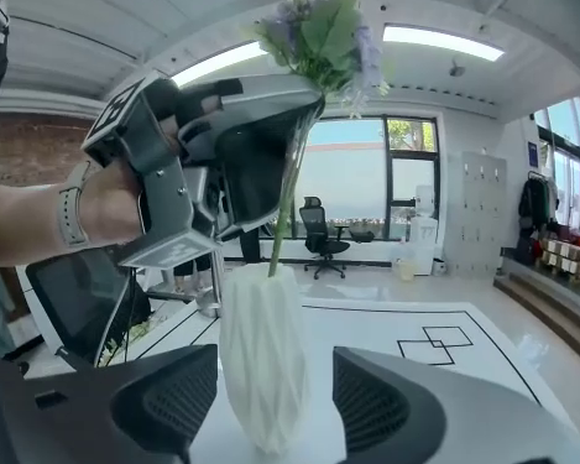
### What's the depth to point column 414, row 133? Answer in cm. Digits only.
277.8

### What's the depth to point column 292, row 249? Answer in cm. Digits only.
313.4

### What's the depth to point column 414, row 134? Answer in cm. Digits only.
278.0

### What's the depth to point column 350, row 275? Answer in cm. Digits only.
259.7

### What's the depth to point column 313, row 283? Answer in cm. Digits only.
237.0

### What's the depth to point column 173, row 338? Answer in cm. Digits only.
31.5

